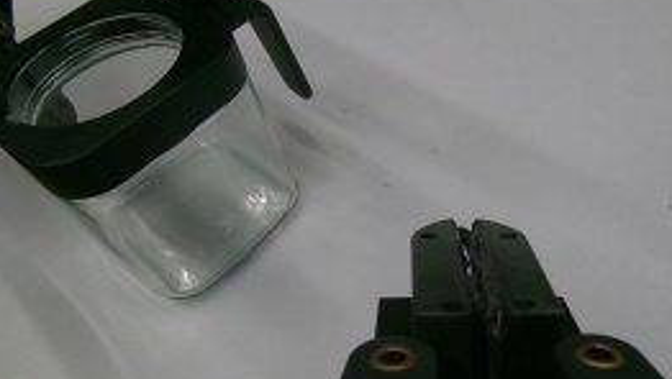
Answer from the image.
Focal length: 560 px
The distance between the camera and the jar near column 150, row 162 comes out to 177 millimetres.
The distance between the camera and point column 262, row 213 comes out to 239 millimetres.
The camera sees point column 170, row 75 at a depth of 181 millimetres.
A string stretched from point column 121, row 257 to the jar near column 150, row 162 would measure 81 millimetres.
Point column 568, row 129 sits 232 millimetres from the camera.
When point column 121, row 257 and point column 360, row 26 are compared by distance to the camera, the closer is point column 121, row 257.
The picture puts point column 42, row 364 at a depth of 221 millimetres.
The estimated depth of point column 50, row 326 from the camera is 232 millimetres.
